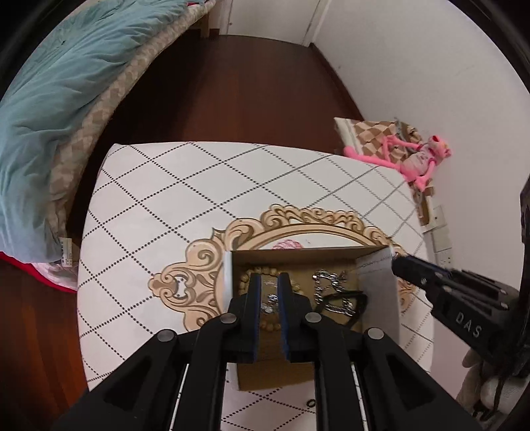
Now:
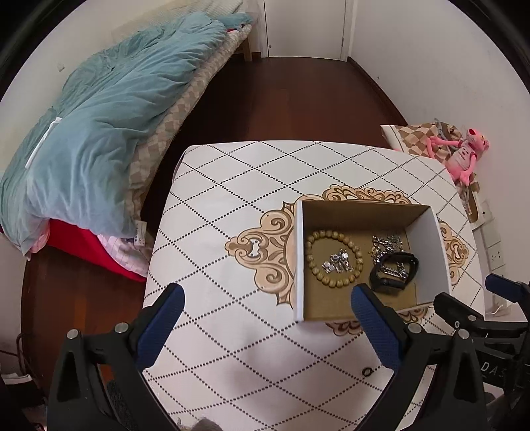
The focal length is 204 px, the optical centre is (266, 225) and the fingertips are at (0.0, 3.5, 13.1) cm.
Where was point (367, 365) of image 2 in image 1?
[311, 397]
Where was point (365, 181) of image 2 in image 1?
[314, 199]
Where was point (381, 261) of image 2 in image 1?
[325, 299]
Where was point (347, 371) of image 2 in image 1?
[291, 404]
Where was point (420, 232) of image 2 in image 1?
[373, 270]
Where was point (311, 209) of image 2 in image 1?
[243, 254]
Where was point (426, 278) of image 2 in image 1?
[375, 319]
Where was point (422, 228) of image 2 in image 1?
[375, 266]
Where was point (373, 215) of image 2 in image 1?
[319, 255]
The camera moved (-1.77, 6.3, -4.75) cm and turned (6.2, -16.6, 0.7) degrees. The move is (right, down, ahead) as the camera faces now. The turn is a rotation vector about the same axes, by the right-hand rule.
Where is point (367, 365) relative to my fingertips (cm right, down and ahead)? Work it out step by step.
Same point in image 1: (311, 397)
Lens distortion: too large to triangulate
Depth by eye: about 18.3 cm
Right of the camera: about 12.4 cm
Down from the camera: about 17.2 cm
From the fingertips = (right, down, depth) - fingertips = (12.4, 17.2, 18.3) - (0.0, 3.5, 13.1) = (12.4, 13.7, 5.2) cm
Between the fingers? no
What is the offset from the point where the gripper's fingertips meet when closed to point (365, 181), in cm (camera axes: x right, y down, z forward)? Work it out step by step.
Same point in image 1: (314, 199)
Lens distortion: too large to triangulate
Depth by eye: about 29.8 cm
Right of the camera: about 16.2 cm
Down from the camera: about -7.1 cm
From the fingertips = (right, down, depth) - fingertips = (16.2, -7.1, 29.8) - (0.0, 3.5, 13.1) = (16.2, -10.6, 16.7) cm
Between the fingers? no
